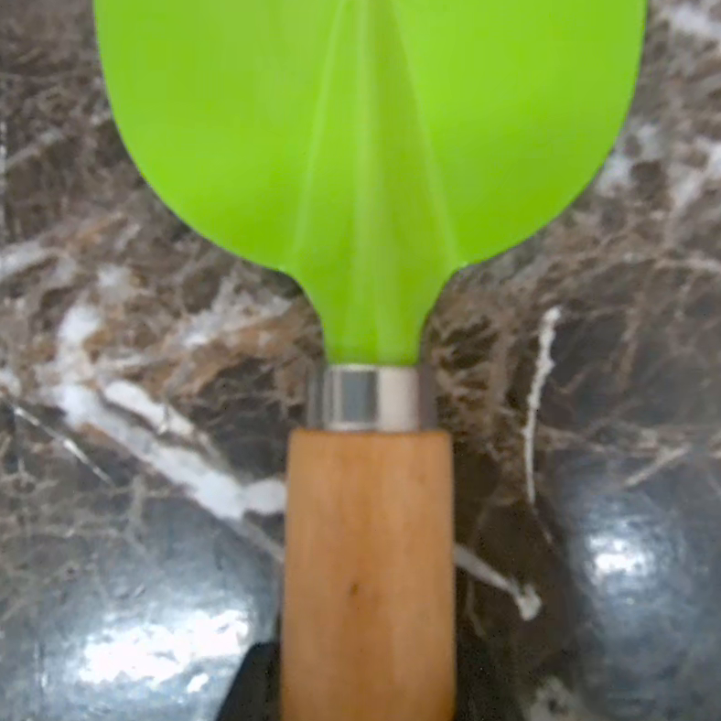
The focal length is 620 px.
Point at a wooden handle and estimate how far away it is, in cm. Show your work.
Pixel: (368, 621)
Edges: (281, 652), (454, 652)
Size in the image = 454 − 281 = 173 px
Actual size ≈ 2.1 cm
Depth = focal length × actual size / size in the image = 620 × 2.1 / 173 = 7.5 cm
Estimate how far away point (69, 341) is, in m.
0.098
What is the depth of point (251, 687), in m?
0.081
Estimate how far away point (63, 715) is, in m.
0.104
